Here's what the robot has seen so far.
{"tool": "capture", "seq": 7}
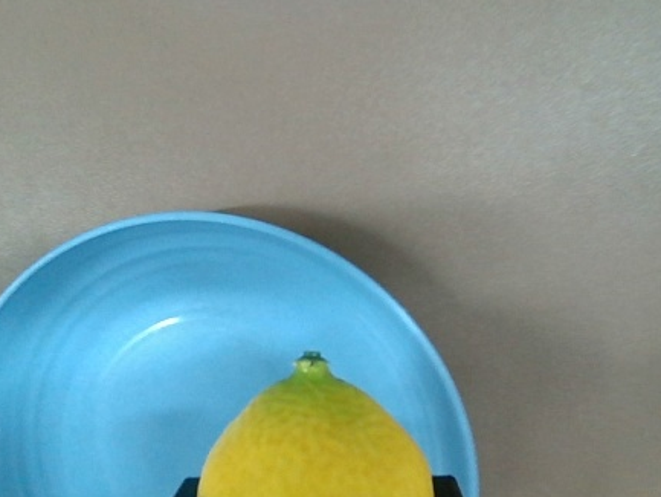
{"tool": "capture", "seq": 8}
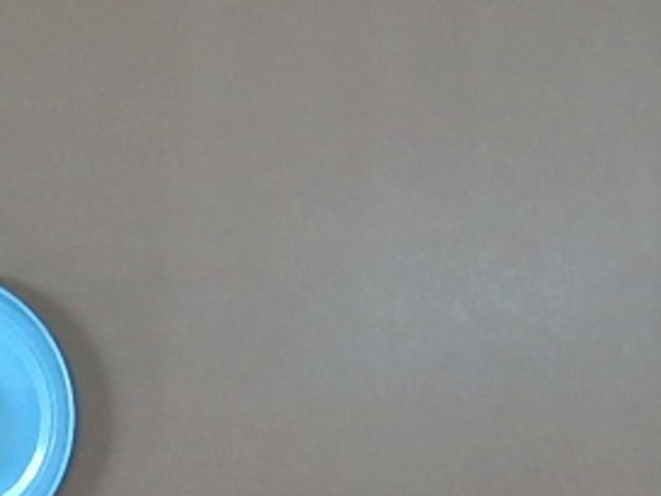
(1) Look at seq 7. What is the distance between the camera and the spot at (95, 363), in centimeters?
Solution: 23.6 centimetres
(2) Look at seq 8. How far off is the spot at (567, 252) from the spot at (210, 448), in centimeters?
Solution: 27.8 centimetres
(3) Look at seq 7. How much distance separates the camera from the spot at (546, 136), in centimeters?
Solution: 20.7 centimetres
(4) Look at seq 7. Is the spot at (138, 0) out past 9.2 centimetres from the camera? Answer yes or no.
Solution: yes
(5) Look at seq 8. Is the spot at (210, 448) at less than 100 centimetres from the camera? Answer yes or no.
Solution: yes
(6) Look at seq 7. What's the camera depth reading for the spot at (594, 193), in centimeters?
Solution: 20.6 centimetres
